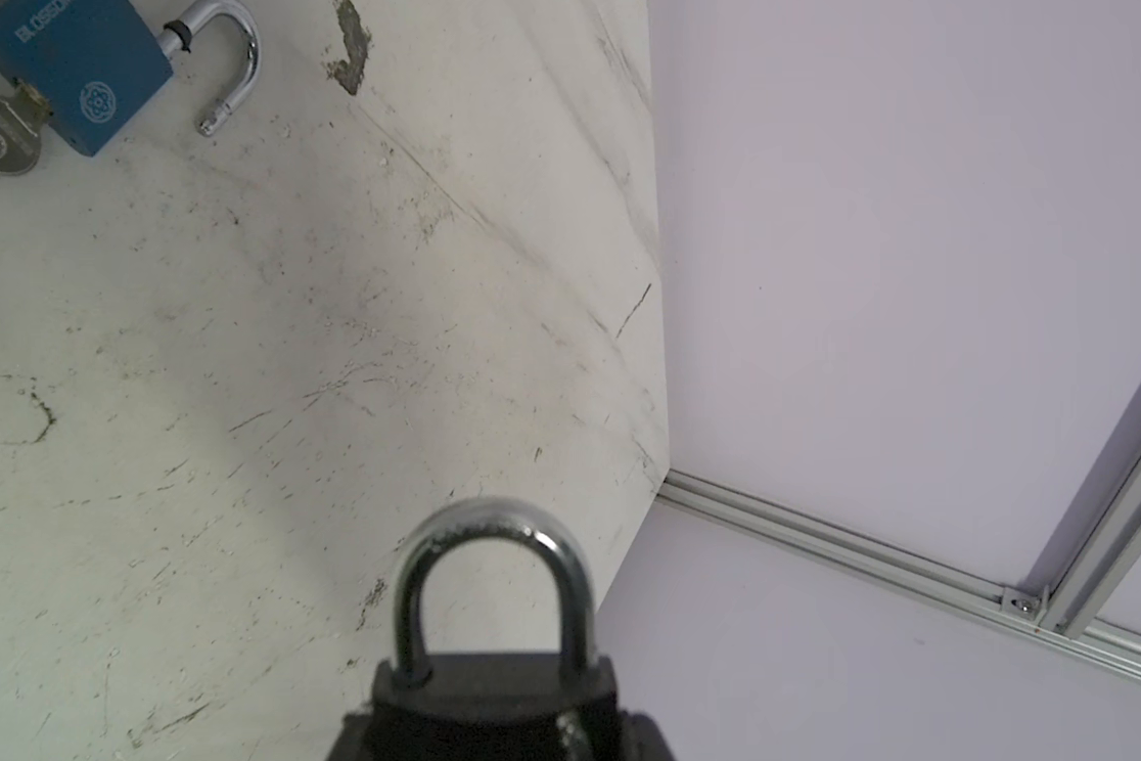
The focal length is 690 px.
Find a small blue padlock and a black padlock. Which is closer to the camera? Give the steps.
Small blue padlock: pixel (60, 33), depth ~ 17.6 cm
Black padlock: pixel (496, 731), depth ~ 8.3 cm
Comparison: 8.3 < 17.6
Answer: black padlock
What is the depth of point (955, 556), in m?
0.697
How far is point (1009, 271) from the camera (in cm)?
49.1
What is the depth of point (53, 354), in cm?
20.6
